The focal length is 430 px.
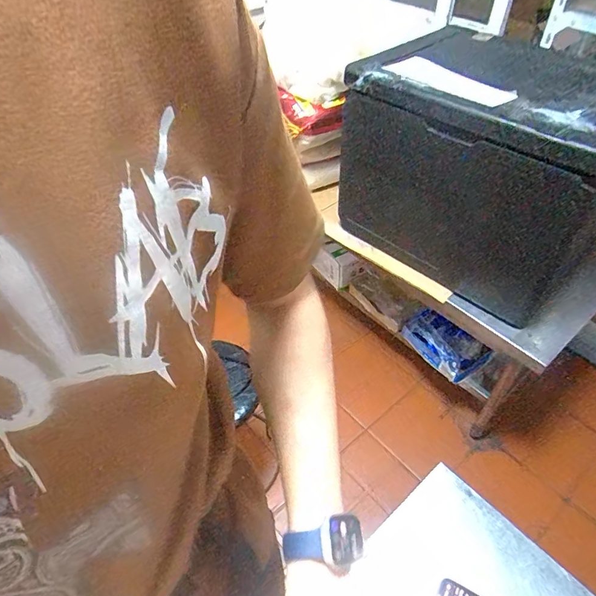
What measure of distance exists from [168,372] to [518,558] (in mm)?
539

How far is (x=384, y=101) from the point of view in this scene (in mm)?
1070

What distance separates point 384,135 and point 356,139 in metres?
0.097

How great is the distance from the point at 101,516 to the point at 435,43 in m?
1.280

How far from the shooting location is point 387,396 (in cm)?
176.7

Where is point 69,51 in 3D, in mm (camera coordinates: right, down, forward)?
(-81, -88, 163)

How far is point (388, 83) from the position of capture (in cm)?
105.7

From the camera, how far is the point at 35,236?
16.0 centimetres

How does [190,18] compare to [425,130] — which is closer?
[190,18]

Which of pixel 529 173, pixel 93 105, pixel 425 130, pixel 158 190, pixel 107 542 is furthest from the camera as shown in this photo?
pixel 425 130

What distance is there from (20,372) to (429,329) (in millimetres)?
1416

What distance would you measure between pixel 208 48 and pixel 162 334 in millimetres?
134

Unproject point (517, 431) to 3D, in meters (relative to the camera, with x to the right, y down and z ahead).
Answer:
(0.791, 0.484, 1.476)

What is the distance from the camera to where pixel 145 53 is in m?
0.183

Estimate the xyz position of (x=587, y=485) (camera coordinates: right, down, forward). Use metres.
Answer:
(0.980, 0.635, 1.362)

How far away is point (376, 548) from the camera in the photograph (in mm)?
536

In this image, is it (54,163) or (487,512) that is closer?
(54,163)

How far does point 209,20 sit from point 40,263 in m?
0.131

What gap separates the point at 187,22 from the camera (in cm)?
19.5

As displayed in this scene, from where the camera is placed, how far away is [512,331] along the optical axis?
1.140 meters

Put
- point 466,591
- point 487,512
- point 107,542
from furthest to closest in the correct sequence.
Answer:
point 487,512 > point 466,591 > point 107,542

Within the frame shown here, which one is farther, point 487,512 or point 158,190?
point 487,512

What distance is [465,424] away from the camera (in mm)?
1541
